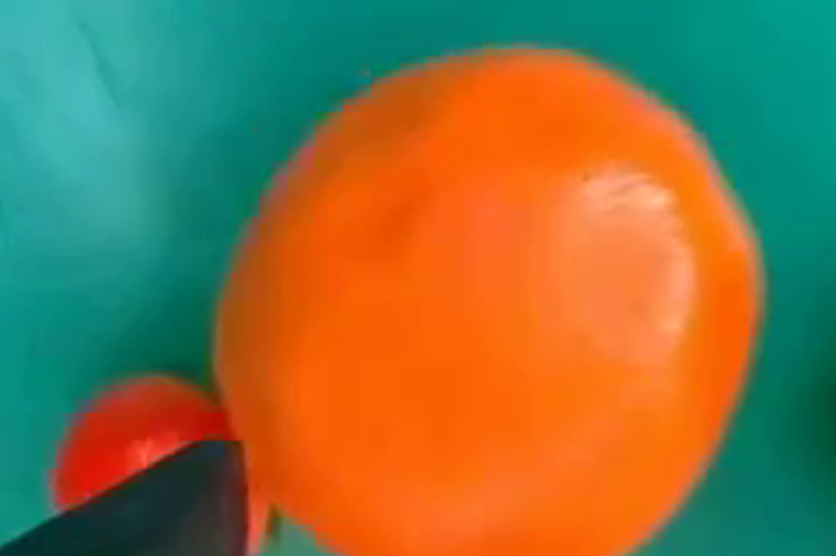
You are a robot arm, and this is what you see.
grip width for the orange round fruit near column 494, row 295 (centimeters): 7
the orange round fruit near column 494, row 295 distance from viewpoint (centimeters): 13
